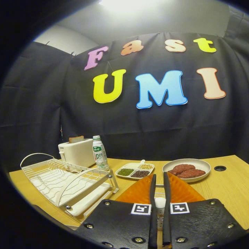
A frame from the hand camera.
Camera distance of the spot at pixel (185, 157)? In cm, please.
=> 59.9 cm.
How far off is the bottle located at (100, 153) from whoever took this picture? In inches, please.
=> Roughly 19.5 in.
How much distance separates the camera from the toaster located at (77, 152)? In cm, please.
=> Approximately 50.0 cm.
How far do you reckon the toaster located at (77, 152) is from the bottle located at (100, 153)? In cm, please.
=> approx 11.8 cm
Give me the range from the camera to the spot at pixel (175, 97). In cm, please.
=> The depth is 63.3 cm.
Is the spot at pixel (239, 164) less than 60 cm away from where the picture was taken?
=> Yes
